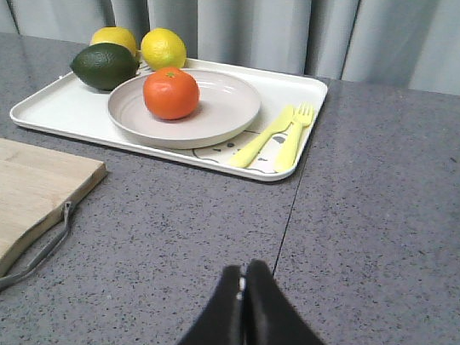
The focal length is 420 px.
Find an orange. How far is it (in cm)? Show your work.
Location: (169, 89)
Edges: (143, 93), (198, 93)
Apparent size = 198 − 143 = 55 px
True size ≈ 6.9 cm
Distance from the camera = focal length × true size / apparent size = 420 × 6.9 / 55 = 52.7 cm
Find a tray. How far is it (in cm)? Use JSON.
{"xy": [69, 109], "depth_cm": 57.1}
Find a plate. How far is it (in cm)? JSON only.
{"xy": [230, 102], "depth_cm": 59.3}
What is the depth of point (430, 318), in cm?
32.8
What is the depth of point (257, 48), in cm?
71.1
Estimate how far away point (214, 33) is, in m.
0.704
